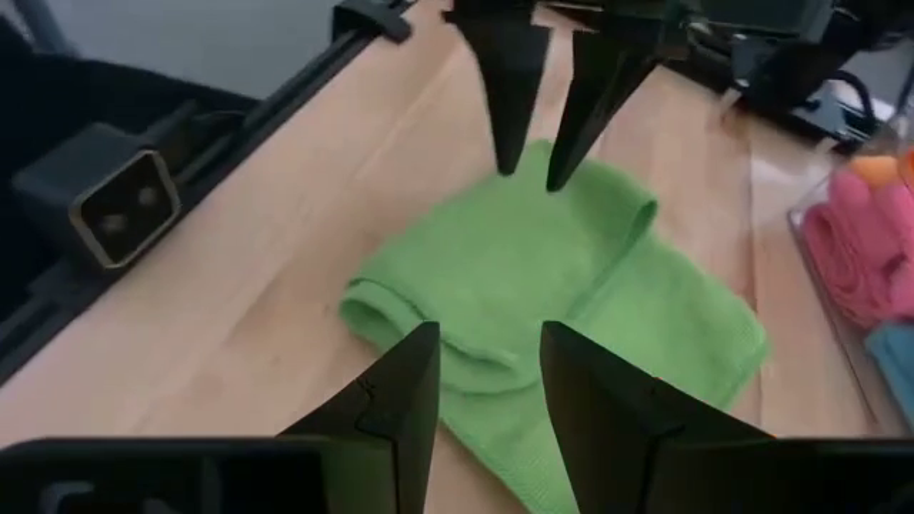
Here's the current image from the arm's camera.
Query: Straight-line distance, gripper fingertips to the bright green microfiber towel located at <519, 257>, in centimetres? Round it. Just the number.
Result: 17
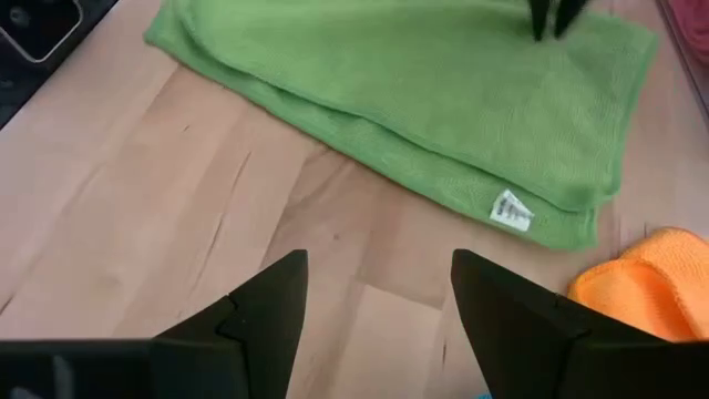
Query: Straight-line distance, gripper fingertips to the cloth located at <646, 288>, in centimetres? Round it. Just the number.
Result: 17
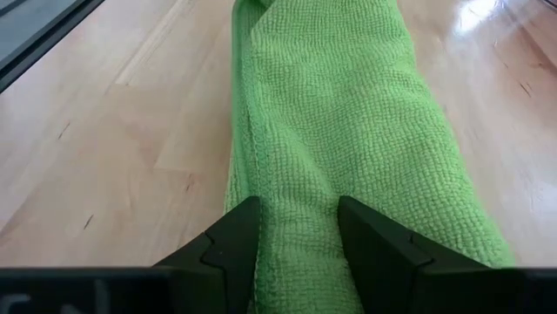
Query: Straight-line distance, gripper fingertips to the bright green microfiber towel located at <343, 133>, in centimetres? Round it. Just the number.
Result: 4
